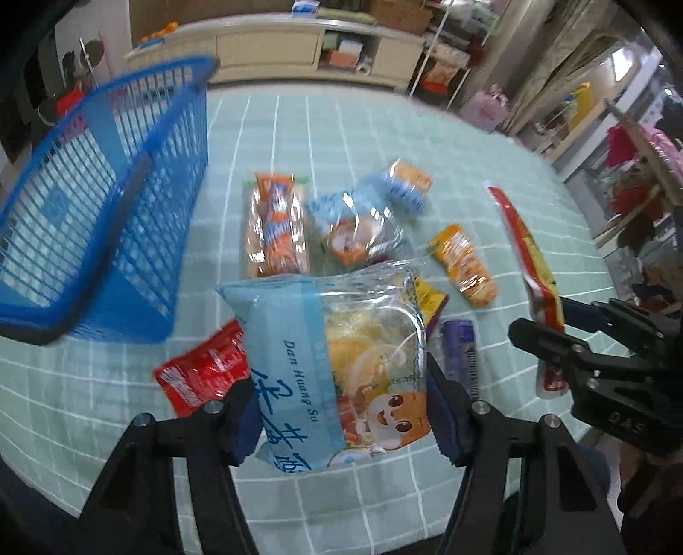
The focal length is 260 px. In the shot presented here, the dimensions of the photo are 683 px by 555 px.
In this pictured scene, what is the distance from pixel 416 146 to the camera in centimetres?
33.7

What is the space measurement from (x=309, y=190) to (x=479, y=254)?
0.668 feet

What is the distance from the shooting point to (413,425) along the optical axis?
0.093m

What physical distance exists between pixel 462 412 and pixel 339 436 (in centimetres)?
4.8

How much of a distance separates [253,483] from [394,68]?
70.59 inches

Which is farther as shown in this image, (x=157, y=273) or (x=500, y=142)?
(x=500, y=142)

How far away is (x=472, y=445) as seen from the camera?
6.4 centimetres

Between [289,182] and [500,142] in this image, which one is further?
[500,142]

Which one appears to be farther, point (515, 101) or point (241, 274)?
point (515, 101)

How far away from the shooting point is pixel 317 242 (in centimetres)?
21.0

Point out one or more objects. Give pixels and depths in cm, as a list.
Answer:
- tablecloth (384, 128): 33.9 cm
- light-blue pastry bag (333, 363): 9.4 cm

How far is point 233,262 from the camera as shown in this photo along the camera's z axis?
8.31 inches

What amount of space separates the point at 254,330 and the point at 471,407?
8.3cm

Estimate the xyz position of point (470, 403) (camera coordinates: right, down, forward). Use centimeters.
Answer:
(4.5, 4.3, 8.1)

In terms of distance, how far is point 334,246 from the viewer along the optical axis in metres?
0.195

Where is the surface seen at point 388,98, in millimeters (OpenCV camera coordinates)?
(254, -1103, 1235)

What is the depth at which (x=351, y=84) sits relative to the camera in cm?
122.7

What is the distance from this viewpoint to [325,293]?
0.099 metres
